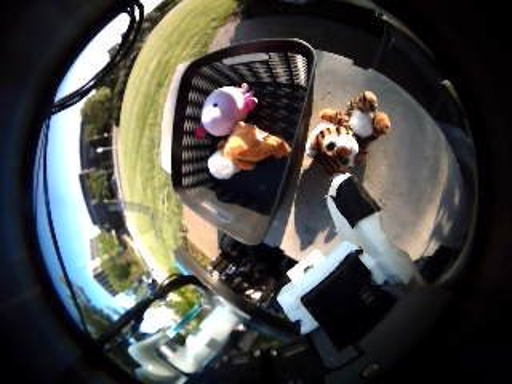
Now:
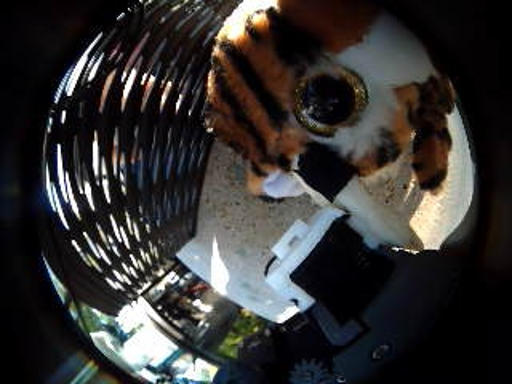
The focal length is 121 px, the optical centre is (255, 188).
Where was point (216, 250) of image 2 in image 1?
[293, 208]
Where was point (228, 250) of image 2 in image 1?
[300, 205]
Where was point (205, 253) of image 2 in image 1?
[284, 215]
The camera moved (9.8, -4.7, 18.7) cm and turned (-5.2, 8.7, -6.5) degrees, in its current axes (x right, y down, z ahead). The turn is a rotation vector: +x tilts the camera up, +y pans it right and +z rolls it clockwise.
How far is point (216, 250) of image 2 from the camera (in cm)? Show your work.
Same point in image 1: (293, 208)
Lens distortion: too large to triangulate
Depth ≈ 14.3 cm
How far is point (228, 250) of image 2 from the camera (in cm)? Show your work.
Same point in image 1: (300, 205)
Lens distortion: small
Corrected for the turn = (300, 205) rotated by (5.2, -8.7, 6.5) degrees = (278, 197)
Shift in y = 197 - 250 = -53 px
Pixels from centre = 197 - 188 = 9 px
Depth = (focal length · move down - pixels from centre · move ahead) / shift = (121 · (-4.7) - 9 · 18.7) / (-53) = (-568.7 - 168.3) / (-53) = -737 / (-53) = 13.9 cm
